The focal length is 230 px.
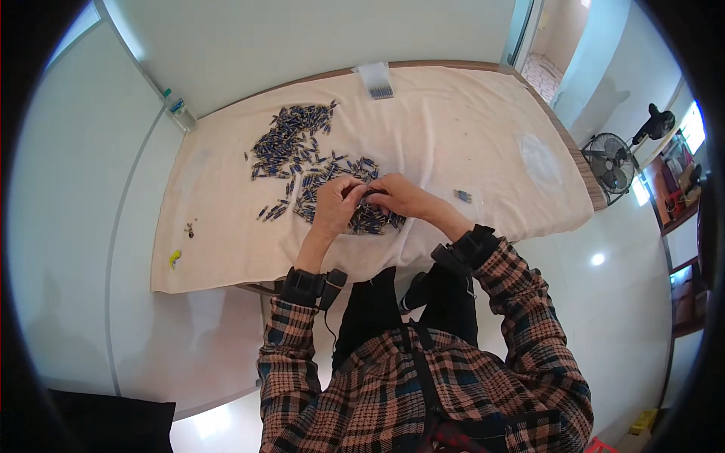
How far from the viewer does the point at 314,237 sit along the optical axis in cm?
35.3

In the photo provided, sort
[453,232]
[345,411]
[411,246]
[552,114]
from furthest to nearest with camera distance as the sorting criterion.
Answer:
[552,114] > [411,246] > [453,232] > [345,411]

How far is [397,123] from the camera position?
54.1cm

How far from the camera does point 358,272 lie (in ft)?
1.409

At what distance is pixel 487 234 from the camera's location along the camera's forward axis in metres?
0.319

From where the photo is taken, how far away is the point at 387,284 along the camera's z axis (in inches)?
27.41

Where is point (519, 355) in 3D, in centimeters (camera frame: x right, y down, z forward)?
(20.9, 16.5, 22.3)

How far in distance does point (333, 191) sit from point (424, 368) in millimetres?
287

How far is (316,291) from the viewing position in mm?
357

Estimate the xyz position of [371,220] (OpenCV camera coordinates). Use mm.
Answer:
(16, -20, 449)

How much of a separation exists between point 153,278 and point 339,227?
0.609 metres

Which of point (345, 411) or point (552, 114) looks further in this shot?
point (552, 114)

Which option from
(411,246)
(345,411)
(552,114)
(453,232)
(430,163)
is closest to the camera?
(345,411)

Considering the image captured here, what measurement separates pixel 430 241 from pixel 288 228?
0.282 metres

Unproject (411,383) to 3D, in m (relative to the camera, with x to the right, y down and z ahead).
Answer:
(0.056, 0.178, 0.224)

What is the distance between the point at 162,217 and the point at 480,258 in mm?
856

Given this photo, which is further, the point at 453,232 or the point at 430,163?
the point at 430,163

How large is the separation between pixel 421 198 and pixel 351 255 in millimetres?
174

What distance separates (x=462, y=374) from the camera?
230mm

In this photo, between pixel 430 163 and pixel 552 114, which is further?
pixel 552 114

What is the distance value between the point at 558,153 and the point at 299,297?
2.490ft

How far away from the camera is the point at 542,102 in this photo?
0.564 meters

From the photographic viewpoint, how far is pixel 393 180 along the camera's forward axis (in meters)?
0.369
